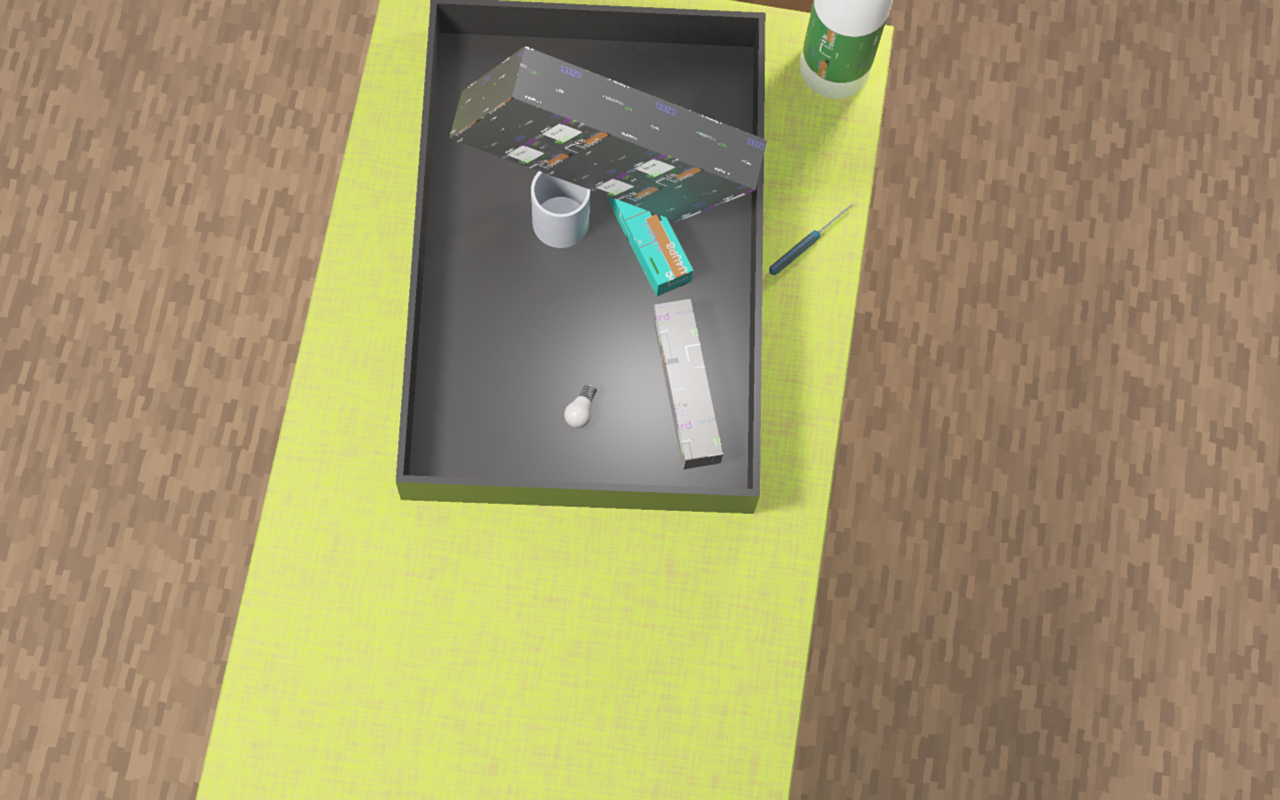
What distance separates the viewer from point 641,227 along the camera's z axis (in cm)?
232.6

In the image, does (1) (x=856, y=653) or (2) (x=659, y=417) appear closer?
(2) (x=659, y=417)

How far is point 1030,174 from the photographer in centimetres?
313.0

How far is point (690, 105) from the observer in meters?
2.420

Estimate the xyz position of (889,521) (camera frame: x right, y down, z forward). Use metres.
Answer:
(0.368, 0.179, 2.943)

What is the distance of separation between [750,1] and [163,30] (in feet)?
3.054

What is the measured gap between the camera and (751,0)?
9.899 feet

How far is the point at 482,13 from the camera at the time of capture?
7.843ft

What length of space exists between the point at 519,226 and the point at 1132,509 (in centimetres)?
112.2

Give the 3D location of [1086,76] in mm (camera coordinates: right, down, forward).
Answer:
(713, -517, 3188)

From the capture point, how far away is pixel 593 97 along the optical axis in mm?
2069

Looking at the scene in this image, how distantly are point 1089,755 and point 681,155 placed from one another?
1220mm

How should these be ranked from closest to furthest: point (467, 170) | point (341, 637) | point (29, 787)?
point (341, 637) → point (467, 170) → point (29, 787)

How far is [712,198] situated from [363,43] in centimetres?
114.2

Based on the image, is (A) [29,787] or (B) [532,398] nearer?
(B) [532,398]

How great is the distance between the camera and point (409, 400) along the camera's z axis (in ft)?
7.309

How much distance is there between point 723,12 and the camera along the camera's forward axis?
7.811 ft
